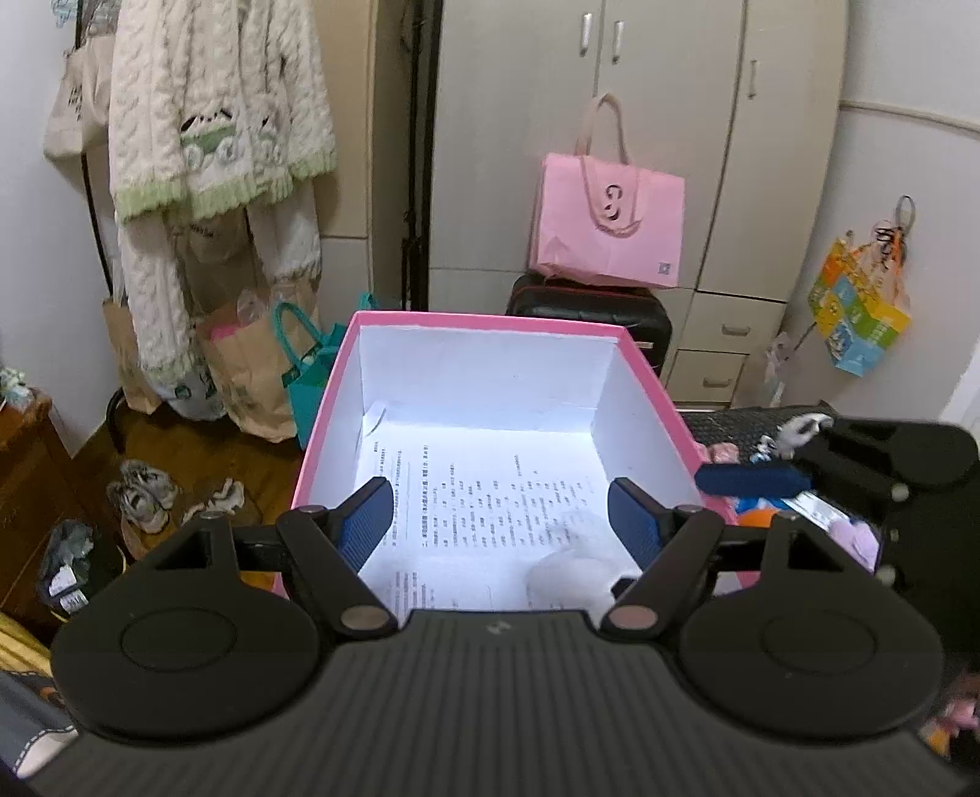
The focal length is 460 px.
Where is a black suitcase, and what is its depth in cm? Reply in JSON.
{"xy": [634, 308], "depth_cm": 94.1}
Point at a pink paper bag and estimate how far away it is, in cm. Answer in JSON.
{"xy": [607, 222], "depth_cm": 89.8}
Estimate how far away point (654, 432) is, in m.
0.278
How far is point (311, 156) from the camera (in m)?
0.851
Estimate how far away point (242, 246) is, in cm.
108.1
